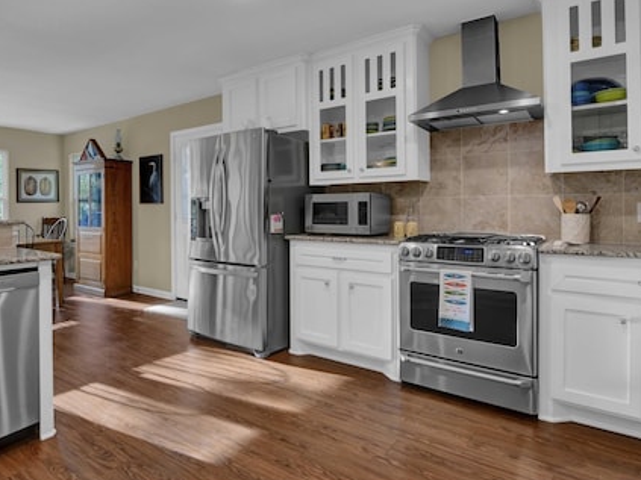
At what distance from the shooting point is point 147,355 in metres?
3.57

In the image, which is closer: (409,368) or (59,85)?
(409,368)

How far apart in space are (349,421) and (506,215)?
1.80 m

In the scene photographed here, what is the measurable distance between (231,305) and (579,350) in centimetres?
240

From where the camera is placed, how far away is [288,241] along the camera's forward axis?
3842 mm

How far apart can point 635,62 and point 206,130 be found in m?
3.94

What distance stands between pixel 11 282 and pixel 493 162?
3.10 meters

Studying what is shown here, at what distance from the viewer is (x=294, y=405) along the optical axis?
2.79 meters

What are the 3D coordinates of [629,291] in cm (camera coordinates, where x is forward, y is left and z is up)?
(250, -151, -25)

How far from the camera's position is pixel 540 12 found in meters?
3.18

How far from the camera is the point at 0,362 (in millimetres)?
2007

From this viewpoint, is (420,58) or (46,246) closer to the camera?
(420,58)

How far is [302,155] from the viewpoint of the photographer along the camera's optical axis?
156 inches

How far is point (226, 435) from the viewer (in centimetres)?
238

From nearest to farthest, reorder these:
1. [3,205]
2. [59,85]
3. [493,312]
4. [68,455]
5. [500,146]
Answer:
[68,455] → [493,312] → [500,146] → [59,85] → [3,205]

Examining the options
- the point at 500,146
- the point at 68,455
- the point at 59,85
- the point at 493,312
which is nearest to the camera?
the point at 68,455

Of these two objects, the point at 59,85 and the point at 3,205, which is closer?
the point at 59,85

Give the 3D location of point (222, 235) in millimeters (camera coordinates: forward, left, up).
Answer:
(3821, 848, 41)

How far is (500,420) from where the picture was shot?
8.97 ft

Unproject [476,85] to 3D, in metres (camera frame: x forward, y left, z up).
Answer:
(3.19, -1.03, 1.04)

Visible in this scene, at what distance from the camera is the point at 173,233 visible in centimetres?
563

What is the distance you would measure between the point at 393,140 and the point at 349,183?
0.51 meters

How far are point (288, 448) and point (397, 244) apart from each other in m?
1.48
